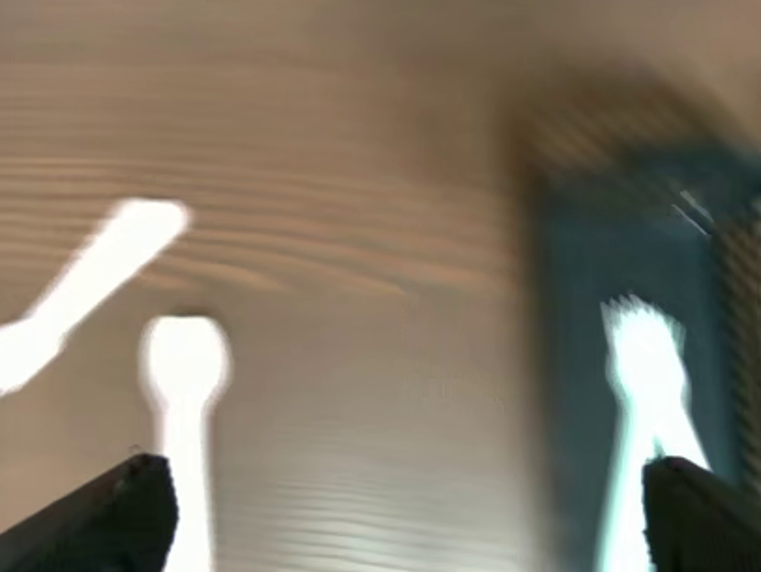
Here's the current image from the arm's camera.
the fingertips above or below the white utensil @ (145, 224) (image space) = below
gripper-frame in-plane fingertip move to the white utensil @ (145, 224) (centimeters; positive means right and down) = (-16, 7)
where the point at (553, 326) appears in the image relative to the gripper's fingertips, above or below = above
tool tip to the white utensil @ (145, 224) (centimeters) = 33
